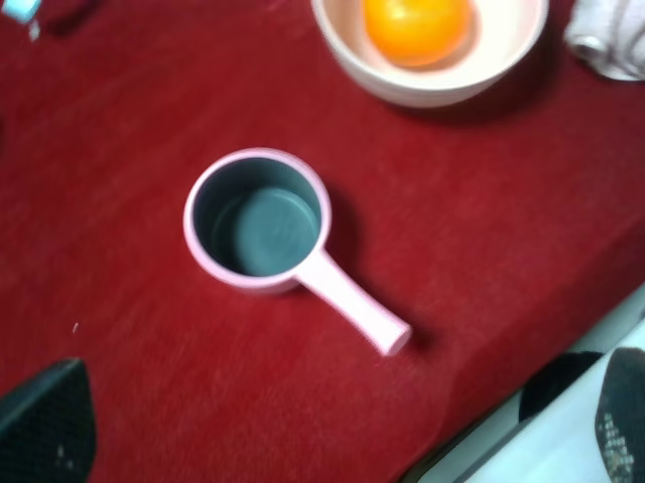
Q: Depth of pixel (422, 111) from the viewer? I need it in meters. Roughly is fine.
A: 0.44 meters
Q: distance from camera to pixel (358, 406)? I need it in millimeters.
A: 393 millimeters
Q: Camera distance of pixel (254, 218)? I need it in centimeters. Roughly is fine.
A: 42 centimeters
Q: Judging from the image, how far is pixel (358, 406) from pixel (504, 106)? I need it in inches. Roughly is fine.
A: 9 inches
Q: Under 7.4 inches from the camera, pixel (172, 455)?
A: No
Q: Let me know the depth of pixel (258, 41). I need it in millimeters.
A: 460 millimeters
